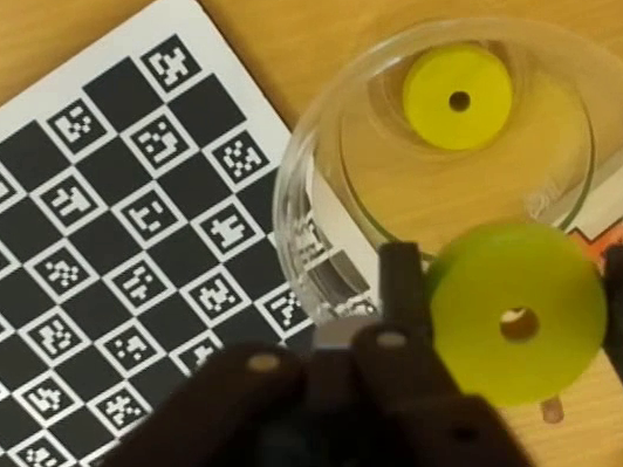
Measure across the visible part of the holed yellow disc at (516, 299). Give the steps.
True size: about 3.6 cm
Opposite edges: (506, 223), (531, 402)
Apparent size = sqrt((531 - 506)^2 + (402 - 223)^2) = 181 px
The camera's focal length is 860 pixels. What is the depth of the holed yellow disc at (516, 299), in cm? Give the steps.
Depth = focal length * true size / apparent size = 860 * 3.6 / 181 = 17.1 cm
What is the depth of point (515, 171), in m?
0.312
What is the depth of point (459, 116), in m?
0.291
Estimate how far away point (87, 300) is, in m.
0.319
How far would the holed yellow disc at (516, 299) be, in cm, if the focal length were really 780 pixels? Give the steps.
Depth = focal length * true size / apparent size = 780 * 3.6 / 181 = 15.5 cm
